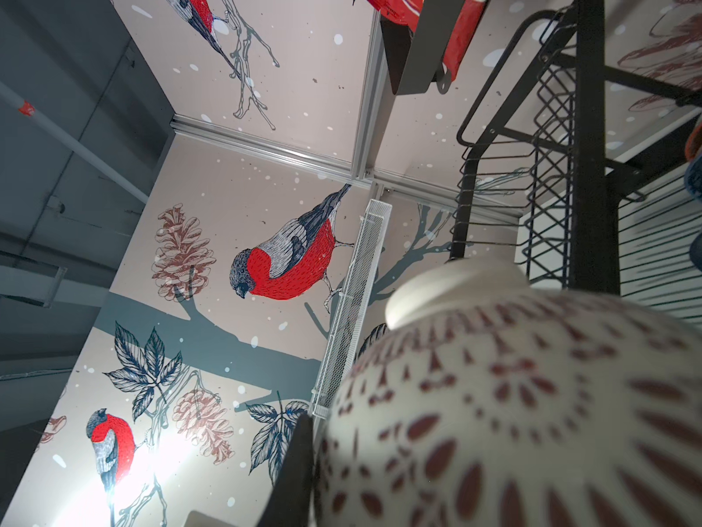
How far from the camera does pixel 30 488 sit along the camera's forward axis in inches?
23.30

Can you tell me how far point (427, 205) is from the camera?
2.664 ft

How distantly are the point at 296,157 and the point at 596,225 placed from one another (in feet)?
2.318

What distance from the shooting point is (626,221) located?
0.464 metres

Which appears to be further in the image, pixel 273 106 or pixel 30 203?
pixel 30 203

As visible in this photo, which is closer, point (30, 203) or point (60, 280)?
point (60, 280)

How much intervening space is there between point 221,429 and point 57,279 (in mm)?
2198

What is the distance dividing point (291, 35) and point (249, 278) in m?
0.492

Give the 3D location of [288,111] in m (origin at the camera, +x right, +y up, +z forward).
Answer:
(-0.147, 0.328, 0.666)

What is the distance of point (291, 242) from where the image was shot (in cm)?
76.0

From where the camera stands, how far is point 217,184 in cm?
77.4

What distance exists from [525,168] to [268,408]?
0.749m

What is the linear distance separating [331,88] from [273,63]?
0.119 metres

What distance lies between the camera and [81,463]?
0.611 m

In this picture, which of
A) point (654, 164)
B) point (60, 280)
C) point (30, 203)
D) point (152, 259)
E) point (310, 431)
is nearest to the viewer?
point (310, 431)

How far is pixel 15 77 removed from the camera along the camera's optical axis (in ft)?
6.015

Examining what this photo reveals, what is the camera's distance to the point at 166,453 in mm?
633

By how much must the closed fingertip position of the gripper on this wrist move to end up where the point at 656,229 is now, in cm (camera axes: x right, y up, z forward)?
(40.3, 9.2, 32.4)

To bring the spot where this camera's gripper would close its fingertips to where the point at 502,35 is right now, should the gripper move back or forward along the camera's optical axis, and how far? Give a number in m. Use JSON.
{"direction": "forward", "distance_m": 0.342}

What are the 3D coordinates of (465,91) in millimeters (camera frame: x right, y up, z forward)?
(195, 281, 529)

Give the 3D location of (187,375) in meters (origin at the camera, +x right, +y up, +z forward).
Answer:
(-0.390, -0.247, 0.671)

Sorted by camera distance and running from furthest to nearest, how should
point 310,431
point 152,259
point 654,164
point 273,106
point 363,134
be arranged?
point 152,259, point 273,106, point 363,134, point 654,164, point 310,431

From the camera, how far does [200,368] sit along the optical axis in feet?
2.223

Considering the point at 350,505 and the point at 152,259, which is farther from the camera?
the point at 152,259

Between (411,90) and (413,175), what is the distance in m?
0.440

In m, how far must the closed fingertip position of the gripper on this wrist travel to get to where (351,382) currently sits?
0.028

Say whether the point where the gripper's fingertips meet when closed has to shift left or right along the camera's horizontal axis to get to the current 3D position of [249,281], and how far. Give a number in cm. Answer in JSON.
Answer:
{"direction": "left", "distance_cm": 25.0}
